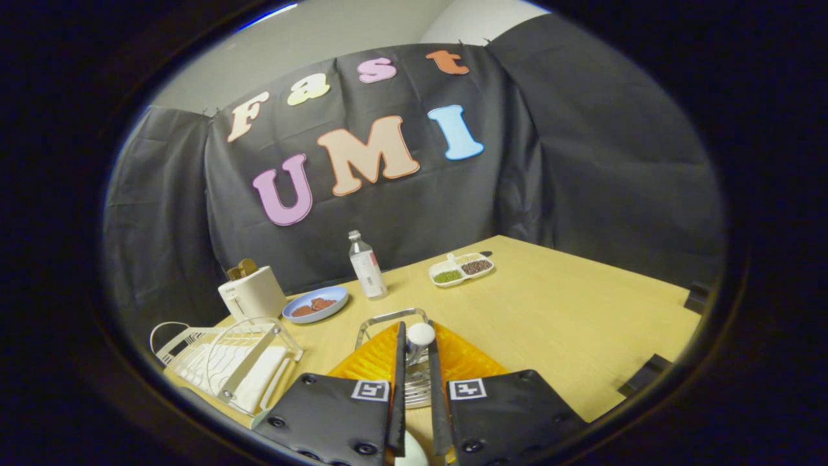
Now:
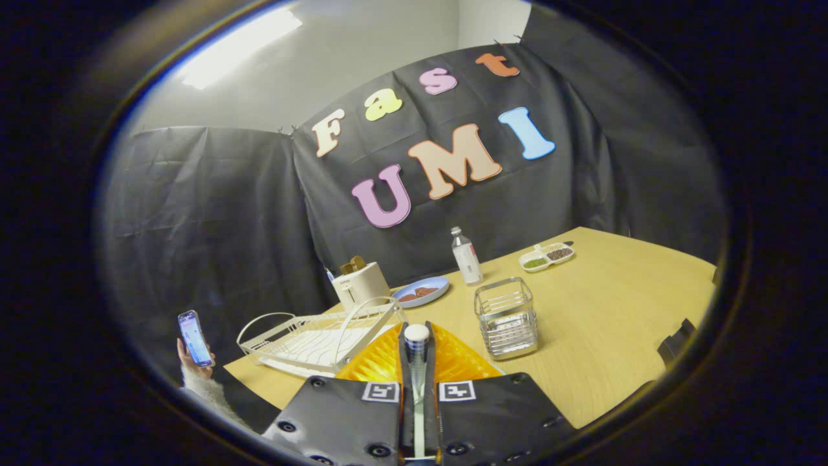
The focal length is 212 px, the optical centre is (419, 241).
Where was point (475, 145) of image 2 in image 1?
[394, 139]
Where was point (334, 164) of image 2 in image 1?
[241, 150]
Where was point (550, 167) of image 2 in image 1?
[474, 170]
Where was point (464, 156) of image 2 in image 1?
[379, 150]
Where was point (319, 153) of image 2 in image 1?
[230, 137]
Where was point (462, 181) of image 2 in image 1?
[372, 177]
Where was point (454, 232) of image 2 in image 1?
[352, 236]
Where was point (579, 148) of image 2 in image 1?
[509, 153]
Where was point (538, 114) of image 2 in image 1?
[473, 114]
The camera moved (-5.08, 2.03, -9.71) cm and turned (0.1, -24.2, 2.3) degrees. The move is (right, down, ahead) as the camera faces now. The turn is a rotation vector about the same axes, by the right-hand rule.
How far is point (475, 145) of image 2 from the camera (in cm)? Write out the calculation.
In image 1: (394, 139)
Lens distortion: too large to triangulate
Depth ≈ 82.5 cm
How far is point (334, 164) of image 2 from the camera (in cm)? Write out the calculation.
In image 1: (241, 150)
Lens distortion: too large to triangulate
Depth ≈ 108.8 cm
